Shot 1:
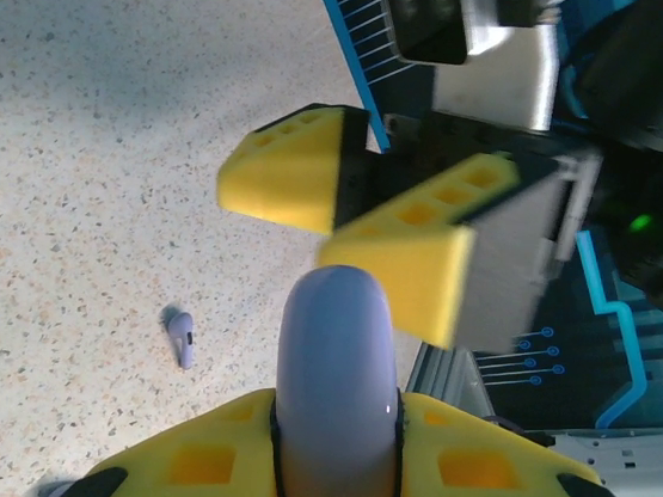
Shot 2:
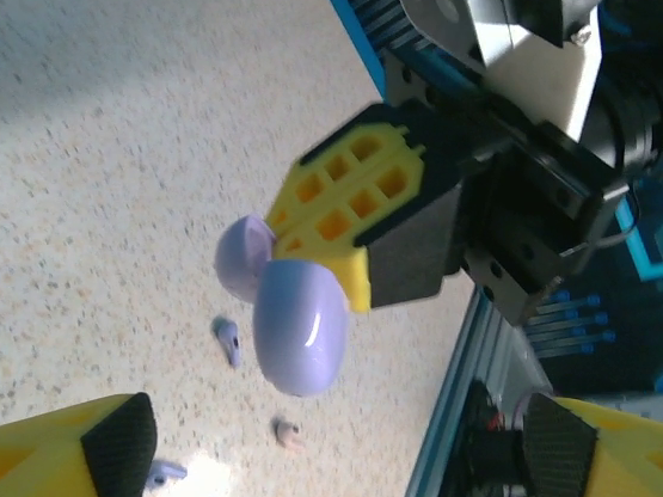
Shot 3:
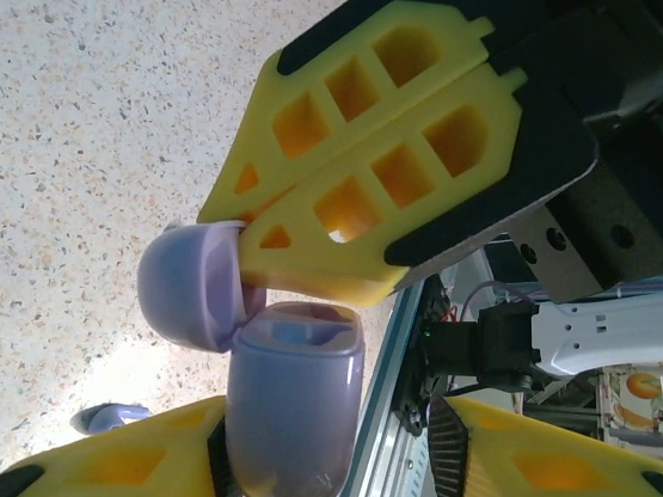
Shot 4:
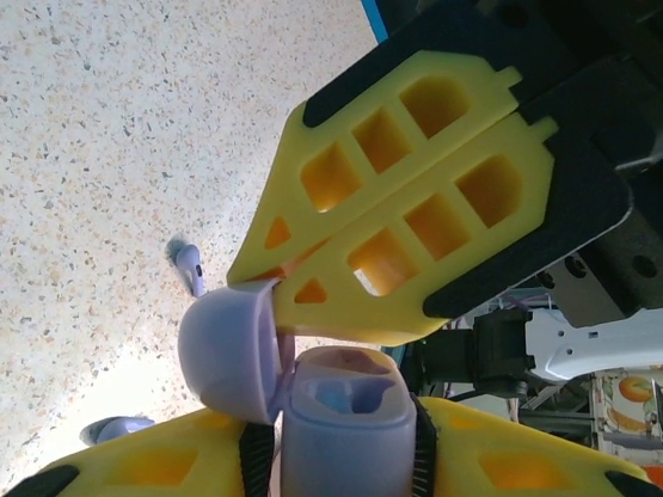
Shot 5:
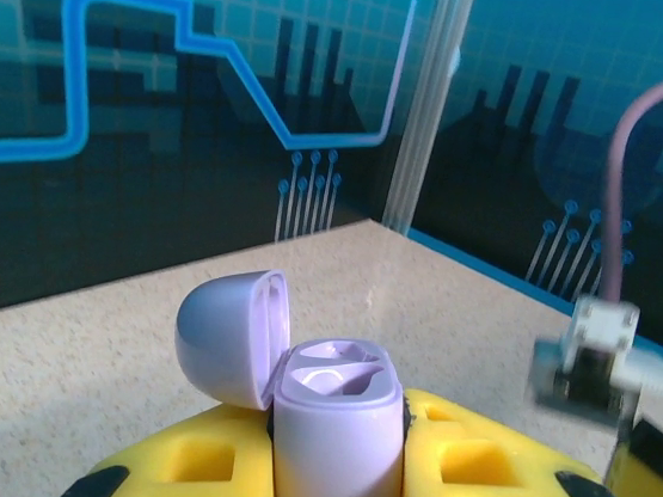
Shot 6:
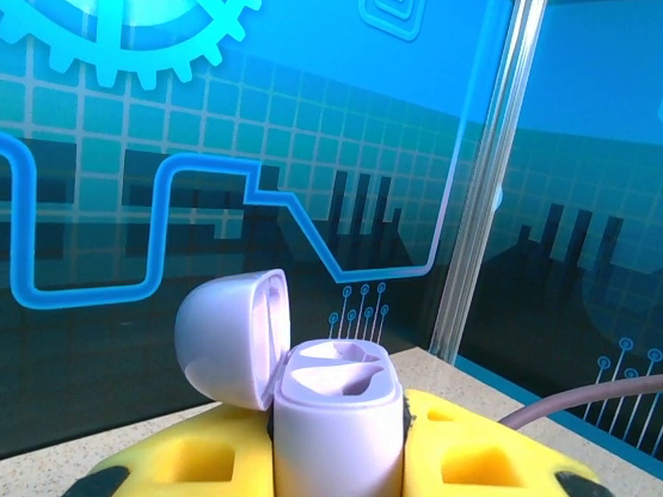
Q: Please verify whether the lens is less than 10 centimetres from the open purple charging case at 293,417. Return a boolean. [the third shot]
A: true
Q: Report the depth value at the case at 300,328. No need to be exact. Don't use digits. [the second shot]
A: twelve centimetres
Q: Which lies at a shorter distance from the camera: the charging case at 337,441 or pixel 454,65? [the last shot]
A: the charging case at 337,441
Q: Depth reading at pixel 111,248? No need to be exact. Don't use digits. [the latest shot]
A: forty-four centimetres
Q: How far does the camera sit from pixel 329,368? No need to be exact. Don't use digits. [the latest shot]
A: eight centimetres
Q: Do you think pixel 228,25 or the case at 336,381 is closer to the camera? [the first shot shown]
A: the case at 336,381
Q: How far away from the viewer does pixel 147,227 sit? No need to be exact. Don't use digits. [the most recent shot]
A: forty-six centimetres
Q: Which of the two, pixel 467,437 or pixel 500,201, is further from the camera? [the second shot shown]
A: pixel 467,437
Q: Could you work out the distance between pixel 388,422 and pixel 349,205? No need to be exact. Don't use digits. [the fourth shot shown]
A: four centimetres
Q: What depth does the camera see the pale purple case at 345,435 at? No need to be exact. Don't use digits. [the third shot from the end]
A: seven centimetres
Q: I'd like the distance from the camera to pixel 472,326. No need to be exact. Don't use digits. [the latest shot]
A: eighty-four centimetres
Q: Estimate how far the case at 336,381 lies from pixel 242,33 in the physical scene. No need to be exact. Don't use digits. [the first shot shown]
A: forty centimetres
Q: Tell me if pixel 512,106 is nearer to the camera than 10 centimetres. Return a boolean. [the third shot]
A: true
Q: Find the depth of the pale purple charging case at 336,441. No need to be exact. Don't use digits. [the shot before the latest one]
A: seven centimetres
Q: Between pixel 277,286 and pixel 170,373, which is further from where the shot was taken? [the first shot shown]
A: pixel 277,286
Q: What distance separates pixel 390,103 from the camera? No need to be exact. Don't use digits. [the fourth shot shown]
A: nine centimetres
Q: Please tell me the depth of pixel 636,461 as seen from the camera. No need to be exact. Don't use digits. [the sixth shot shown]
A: sixty-three centimetres
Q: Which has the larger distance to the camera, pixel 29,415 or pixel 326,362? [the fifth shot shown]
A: pixel 29,415
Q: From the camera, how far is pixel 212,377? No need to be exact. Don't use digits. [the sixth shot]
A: seven centimetres
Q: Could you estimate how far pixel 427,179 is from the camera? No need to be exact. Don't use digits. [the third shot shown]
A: eight centimetres
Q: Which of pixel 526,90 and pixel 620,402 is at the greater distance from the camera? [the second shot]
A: pixel 620,402
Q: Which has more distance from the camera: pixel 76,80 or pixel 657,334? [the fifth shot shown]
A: pixel 657,334
